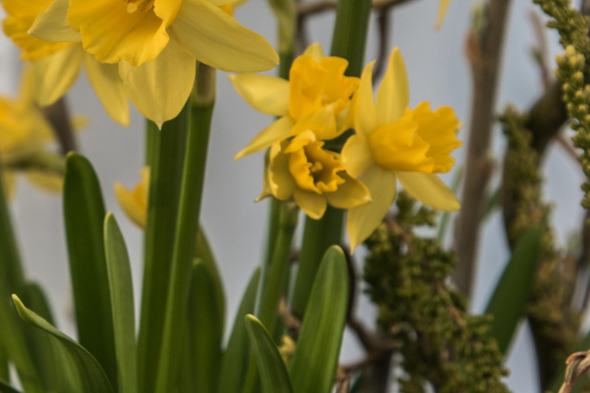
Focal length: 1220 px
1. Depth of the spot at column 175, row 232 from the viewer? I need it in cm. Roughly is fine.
28 cm.
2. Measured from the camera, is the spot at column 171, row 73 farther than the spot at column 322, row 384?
No.
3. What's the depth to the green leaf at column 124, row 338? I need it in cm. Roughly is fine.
29 cm.
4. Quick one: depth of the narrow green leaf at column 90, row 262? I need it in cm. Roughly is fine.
31 cm.
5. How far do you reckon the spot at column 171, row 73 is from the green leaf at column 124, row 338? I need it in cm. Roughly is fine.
7 cm.
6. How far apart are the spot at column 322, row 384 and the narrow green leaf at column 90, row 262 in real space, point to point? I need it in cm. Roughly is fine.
7 cm.
